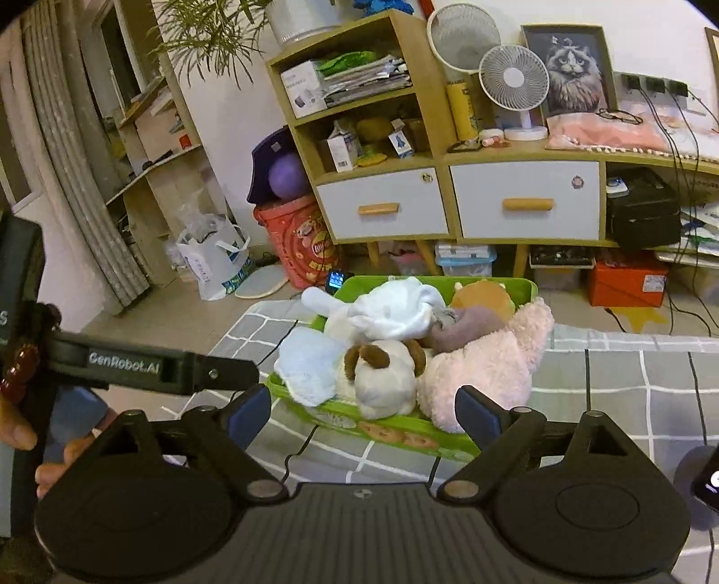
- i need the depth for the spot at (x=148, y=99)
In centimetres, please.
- 132.2 centimeters.
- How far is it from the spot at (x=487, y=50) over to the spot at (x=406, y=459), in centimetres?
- 98.2 centimeters.
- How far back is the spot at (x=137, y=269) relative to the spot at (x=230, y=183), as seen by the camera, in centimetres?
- 36.5 centimeters.
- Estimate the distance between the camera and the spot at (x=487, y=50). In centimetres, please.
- 66.3 centimeters.
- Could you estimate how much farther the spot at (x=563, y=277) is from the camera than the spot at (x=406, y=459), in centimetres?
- 53.0 centimeters.
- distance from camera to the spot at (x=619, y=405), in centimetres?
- 24.9 centimeters.
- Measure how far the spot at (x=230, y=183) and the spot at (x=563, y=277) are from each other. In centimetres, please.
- 149.3 centimeters.
